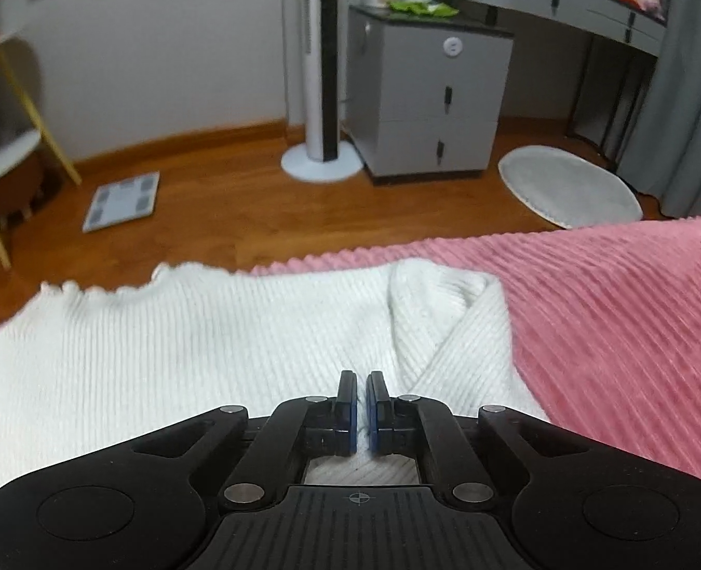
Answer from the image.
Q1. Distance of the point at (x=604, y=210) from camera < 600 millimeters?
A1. no

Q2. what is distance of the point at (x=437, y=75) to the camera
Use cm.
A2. 87.3 centimeters

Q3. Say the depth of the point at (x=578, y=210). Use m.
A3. 1.067 meters

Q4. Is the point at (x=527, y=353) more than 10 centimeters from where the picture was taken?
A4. yes

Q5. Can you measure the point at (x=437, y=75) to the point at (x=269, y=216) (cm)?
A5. 58.3 centimeters

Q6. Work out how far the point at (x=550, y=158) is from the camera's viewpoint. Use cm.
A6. 130.4 centimeters

